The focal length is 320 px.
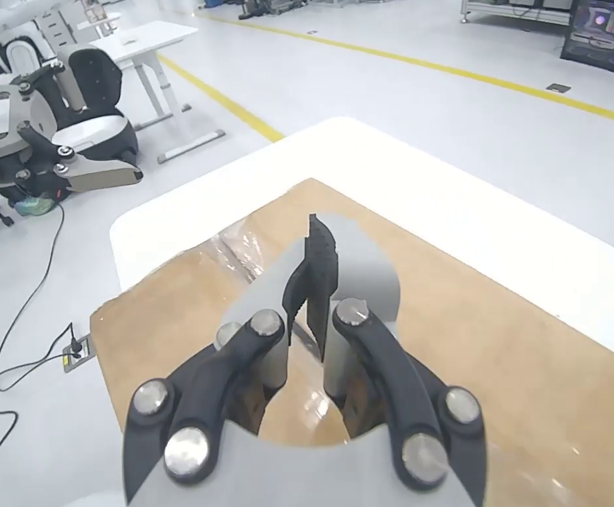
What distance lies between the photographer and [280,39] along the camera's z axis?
3.44 m

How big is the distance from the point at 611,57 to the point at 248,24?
415.9cm

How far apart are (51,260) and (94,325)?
66.98 inches

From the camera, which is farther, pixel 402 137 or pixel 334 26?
pixel 334 26

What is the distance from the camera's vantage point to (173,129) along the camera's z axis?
89.96 inches

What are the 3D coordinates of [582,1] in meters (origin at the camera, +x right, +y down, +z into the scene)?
(1.867, -1.699, 1.841)

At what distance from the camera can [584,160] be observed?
1375 mm

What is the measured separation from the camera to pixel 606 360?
164 millimetres

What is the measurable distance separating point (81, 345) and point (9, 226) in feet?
4.05

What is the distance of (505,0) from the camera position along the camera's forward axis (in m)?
2.55

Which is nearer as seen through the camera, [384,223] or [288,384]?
[288,384]

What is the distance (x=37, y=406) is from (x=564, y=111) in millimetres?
2791

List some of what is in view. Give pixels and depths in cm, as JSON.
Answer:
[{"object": "box", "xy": [495, 351], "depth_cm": 18.1}]

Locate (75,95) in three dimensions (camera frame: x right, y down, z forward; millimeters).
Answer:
(-207, -139, 268)

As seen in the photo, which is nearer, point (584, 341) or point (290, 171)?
point (584, 341)

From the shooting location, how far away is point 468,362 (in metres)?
0.18

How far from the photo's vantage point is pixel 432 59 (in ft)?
7.83

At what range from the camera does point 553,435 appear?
0.485ft
